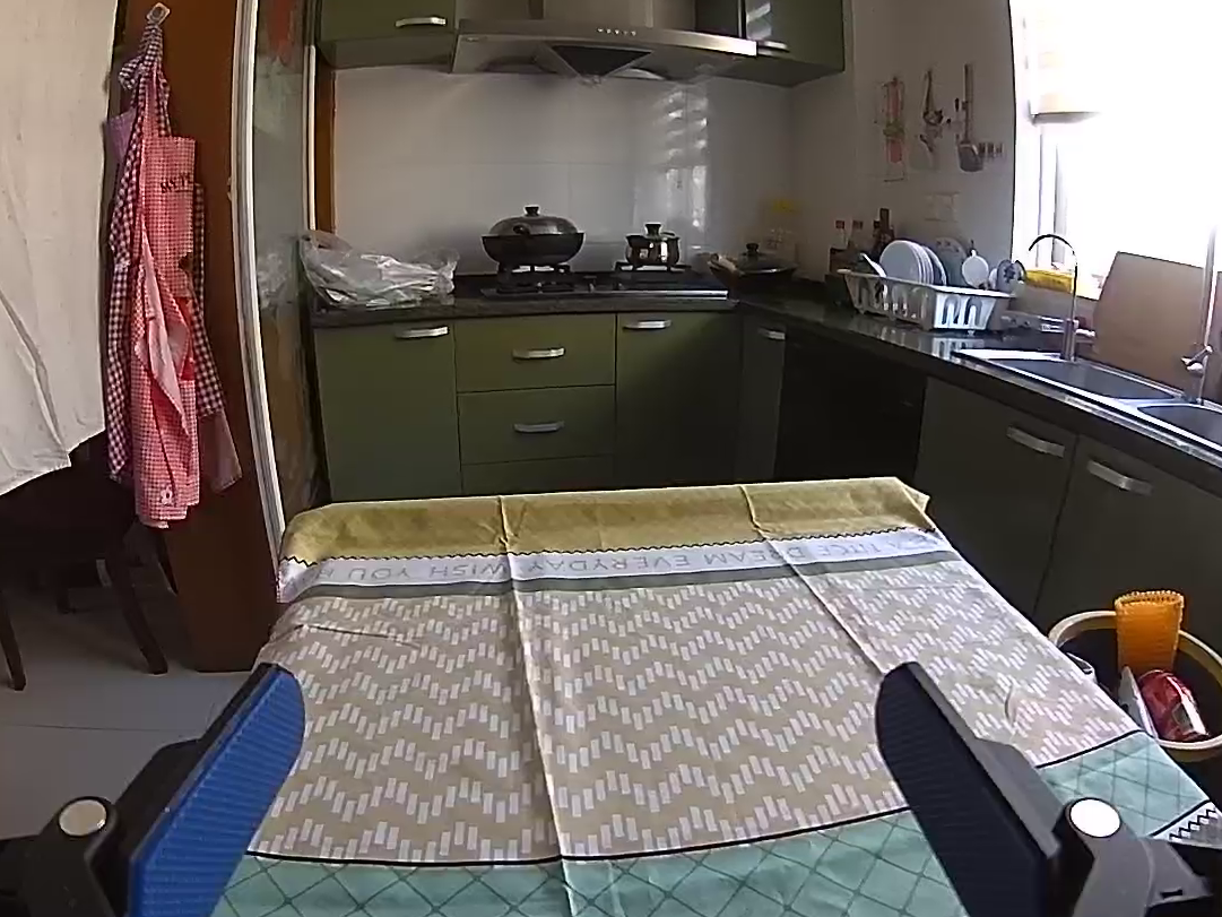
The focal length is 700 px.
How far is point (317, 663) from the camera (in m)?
0.462
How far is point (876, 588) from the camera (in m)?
0.564
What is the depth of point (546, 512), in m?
0.676
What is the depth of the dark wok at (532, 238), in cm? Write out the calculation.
True span ≈ 31.2 cm
Opposite edges: (483, 244), (583, 233)
Span in pixels = √((583 − 483)² + (244 − 233)²) = 101 px
Depth = focal length × true span / span in pixels = 700 × 31.2 / 101 = 216.2 cm
